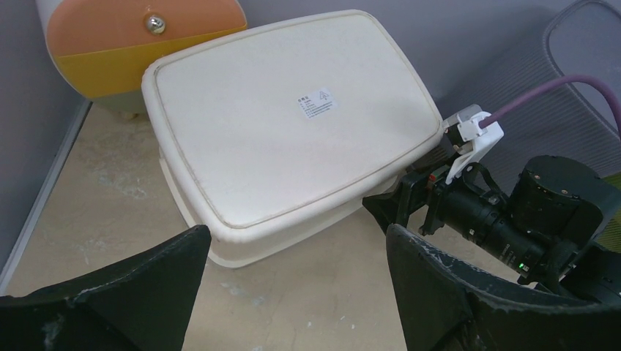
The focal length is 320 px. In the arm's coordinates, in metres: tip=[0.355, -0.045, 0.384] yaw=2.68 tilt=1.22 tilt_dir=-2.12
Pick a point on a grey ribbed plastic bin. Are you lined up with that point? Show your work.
Grey ribbed plastic bin: pixel (562, 126)
Going straight down, the gripper lands at: (248, 278)
Gap right in the image ≈ 0.351 m
Gap up in the image ≈ 0.170 m
Image right, in the arm's axes = (cos(yaw), sin(yaw)) = (cos(2.68), sin(2.68)) = (-0.895, 0.445)
Image up, in the arm's axes = (-sin(yaw), cos(yaw)) = (-0.445, -0.895)
Move = gap right × image right + gap up × image up = 0.351 × (-0.895, 0.445) + 0.170 × (-0.445, -0.895) = (-0.390, 0.004) m
New position = tip + move = (0.355, -0.045) + (-0.390, 0.004) = (-0.035, -0.041) m
Distance to move = √((-0.390)² + 0.004²) = 0.390 m
Lined up (within 0.02 m)? 0.390 ≥ 0.02, so no
